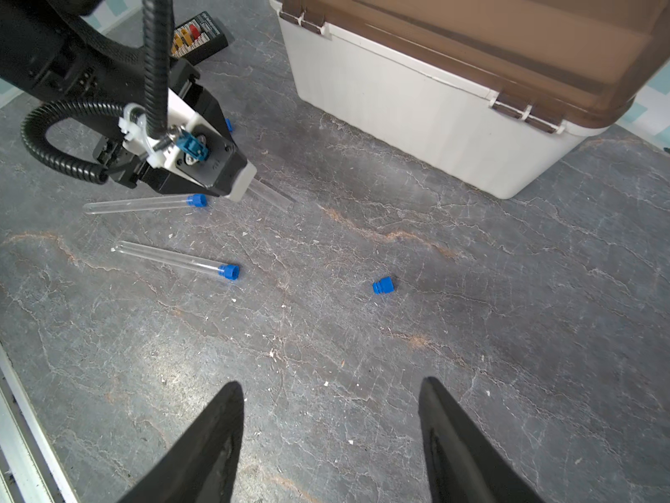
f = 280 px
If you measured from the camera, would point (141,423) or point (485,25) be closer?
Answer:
point (485,25)
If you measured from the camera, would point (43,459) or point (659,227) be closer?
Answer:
point (43,459)
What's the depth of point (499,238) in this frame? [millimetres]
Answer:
335
